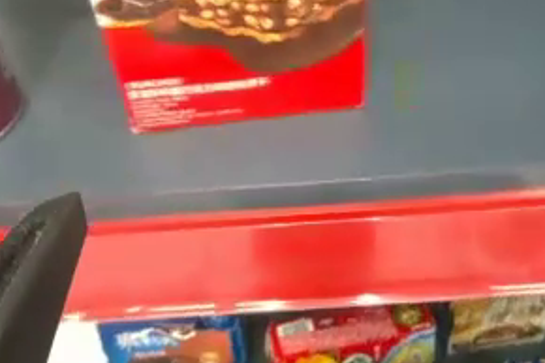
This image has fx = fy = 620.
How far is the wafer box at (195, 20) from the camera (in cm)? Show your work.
Actual size ≈ 9.6 cm
Opposite edges: (96, 20), (365, 20)
Apparent size = 365 - 96 = 269 px
Distance from the camera = focal length × actual size / apparent size = 620 × 9.6 / 269 = 22.1 cm
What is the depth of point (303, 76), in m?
0.239
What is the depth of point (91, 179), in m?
0.238
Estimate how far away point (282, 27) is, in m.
0.224
